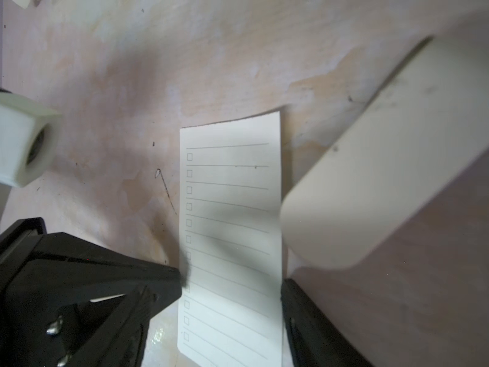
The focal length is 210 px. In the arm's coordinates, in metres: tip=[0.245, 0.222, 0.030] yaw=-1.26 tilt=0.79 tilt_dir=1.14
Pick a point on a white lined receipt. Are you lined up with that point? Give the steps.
White lined receipt: at (230, 307)
Where the gripper would land if lowered vertically: (242, 277)
Error right in the image ≈ -0.008 m
Error up in the image ≈ -0.018 m
Image right, in the arm's axes = (cos(yaw), sin(yaw)) = (cos(-1.26), sin(-1.26)) = (0.306, -0.952)
Image up, in the arm's axes = (-sin(yaw), cos(yaw)) = (0.952, 0.306)
Move = error right · image right + error up · image up = -0.008 · (0.306, -0.952) + (-0.018) · (0.952, 0.306) = (-0.020, 0.002) m
Target = tip + move = (0.245, 0.222) + (-0.020, 0.002) = (0.225, 0.224) m
Distance to move = √((-0.020)² + 0.002²) = 0.02010 m
Lined up (within 0.02 m)? 0.02010 ≥ 0.02, so no
